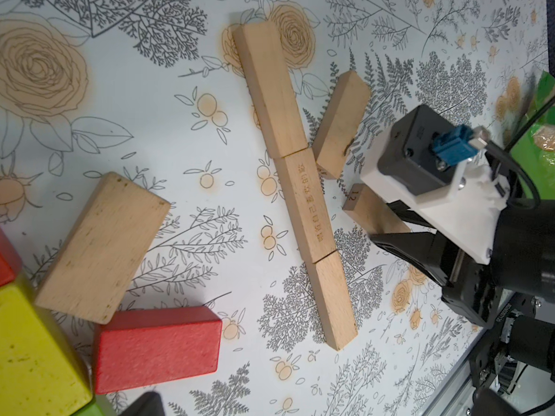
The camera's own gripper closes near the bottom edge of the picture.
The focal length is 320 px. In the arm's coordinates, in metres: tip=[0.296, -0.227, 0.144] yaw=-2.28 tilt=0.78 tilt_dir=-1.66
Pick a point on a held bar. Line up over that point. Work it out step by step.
Held bar: pixel (365, 208)
Where the gripper would land: (200, 318)
Error right in the picture ≈ 0.142 m
Error up in the picture ≈ 0.056 m
Picture right, in the arm's axes = (cos(yaw), sin(yaw)) = (cos(-2.28), sin(-2.28)) = (-0.651, -0.759)
Picture up, in the arm's axes = (-sin(yaw), cos(yaw)) = (0.759, -0.651)
Move = error right × picture right + error up × picture up = 0.142 × (-0.651, -0.759) + 0.056 × (0.759, -0.651) = (-0.050, -0.144) m
Target = tip + move = (0.296, -0.227) + (-0.050, -0.144) = (0.246, -0.371) m
Length of the move = √((-0.050)² + (-0.144)²) = 0.152 m
Lined up before moving (within 0.02 m)? 0.152 ≥ 0.02, so no
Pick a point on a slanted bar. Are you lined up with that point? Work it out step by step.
Slanted bar: pixel (343, 125)
Where the gripper would land: (200, 318)
Error right in the picture ≈ 0.112 m
Error up in the picture ≈ 0.115 m
Picture right, in the arm's axes = (cos(yaw), sin(yaw)) = (cos(-2.28), sin(-2.28)) = (-0.651, -0.759)
Picture up, in the arm's axes = (-sin(yaw), cos(yaw)) = (0.759, -0.651)
Move = error right × picture right + error up × picture up = 0.112 × (-0.651, -0.759) + 0.115 × (0.759, -0.651) = (0.014, -0.160) m
Target = tip + move = (0.296, -0.227) + (0.014, -0.160) = (0.310, -0.387) m
Length of the move = √(0.014² + (-0.160)²) = 0.161 m
Lined up (within 0.02 m)? 0.161 ≥ 0.02, so no
